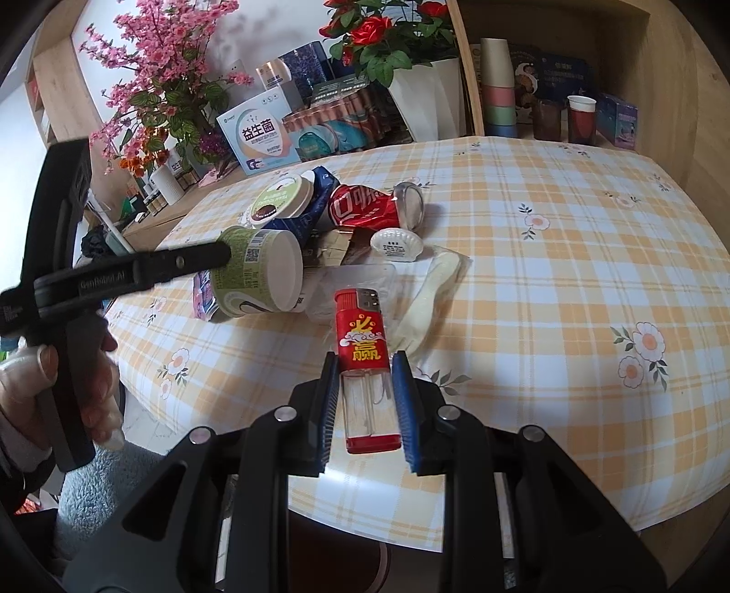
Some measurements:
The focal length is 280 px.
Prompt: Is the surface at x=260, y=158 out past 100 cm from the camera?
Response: No.

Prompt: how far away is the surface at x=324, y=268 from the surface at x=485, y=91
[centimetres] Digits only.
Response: 47.6

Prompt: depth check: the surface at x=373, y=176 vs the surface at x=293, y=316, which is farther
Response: surface at x=373, y=176

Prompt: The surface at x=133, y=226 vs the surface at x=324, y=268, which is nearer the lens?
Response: surface at x=324, y=268

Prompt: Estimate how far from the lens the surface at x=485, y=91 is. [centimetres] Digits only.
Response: 40.6

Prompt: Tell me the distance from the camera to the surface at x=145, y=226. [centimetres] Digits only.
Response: 108.2

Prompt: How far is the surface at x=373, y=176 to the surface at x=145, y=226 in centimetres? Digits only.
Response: 131.6

